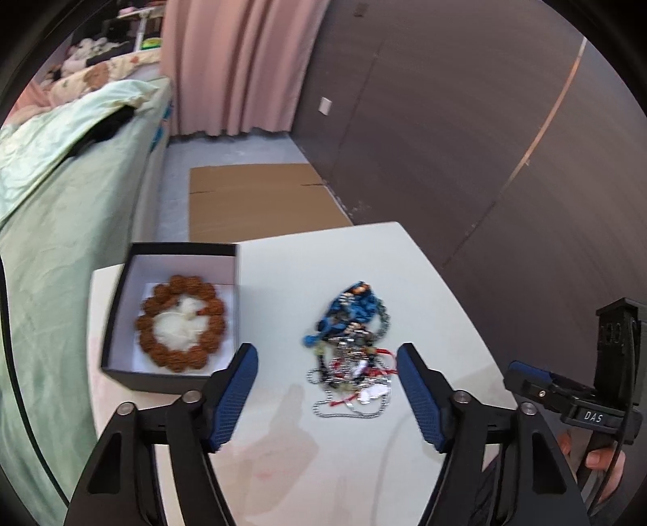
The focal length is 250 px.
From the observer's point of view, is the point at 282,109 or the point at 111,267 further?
the point at 282,109

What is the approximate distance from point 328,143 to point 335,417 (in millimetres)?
1248

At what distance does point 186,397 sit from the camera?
67mm

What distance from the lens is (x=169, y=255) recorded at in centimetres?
18.9

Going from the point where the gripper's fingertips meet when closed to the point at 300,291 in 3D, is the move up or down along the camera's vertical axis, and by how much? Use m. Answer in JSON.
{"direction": "up", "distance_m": 0.024}

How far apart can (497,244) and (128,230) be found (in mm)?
844

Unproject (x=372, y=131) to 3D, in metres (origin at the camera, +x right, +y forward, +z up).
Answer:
(0.187, 0.852, 0.595)

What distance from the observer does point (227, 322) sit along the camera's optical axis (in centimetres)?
20.9

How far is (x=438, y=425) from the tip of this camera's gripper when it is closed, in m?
0.077

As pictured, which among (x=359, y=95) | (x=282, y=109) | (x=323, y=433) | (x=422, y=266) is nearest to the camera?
(x=323, y=433)

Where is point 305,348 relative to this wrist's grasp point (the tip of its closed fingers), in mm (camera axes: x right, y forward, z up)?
(-18, 95, -27)

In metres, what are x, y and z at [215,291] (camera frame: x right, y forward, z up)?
(-0.101, 0.215, -0.009)

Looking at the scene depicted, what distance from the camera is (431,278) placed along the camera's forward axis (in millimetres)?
328

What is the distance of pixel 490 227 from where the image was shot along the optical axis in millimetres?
540

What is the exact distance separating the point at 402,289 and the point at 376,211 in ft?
2.311

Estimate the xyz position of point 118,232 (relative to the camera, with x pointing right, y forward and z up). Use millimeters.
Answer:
(-343, 301, 82)

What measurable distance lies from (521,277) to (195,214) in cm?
111.4

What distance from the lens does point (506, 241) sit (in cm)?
50.3

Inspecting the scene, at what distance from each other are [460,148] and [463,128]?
0.064 m

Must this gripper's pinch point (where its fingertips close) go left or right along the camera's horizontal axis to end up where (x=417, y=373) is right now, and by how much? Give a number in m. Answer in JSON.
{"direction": "right", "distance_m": 0.036}

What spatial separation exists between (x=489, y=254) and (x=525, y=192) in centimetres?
19.8

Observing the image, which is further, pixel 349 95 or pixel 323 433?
pixel 349 95

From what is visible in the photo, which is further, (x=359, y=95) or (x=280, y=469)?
(x=359, y=95)

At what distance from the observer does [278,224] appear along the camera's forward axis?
3.158 ft

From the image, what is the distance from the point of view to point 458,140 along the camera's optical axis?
0.552 metres

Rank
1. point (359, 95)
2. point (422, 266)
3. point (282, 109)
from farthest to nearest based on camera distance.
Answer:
point (282, 109)
point (359, 95)
point (422, 266)

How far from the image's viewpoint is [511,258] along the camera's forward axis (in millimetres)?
499
